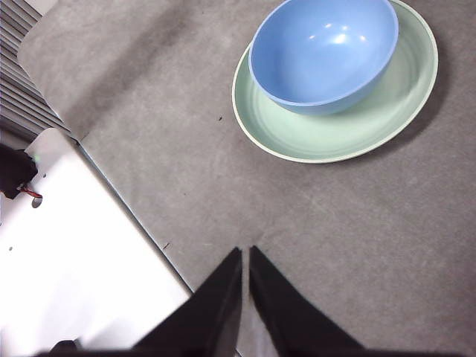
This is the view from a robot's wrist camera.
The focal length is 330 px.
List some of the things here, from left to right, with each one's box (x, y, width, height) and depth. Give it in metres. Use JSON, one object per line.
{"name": "light green plate", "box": [232, 0, 206, 163], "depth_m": 0.321}
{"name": "blue bowl", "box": [249, 0, 150, 115], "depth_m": 0.365}

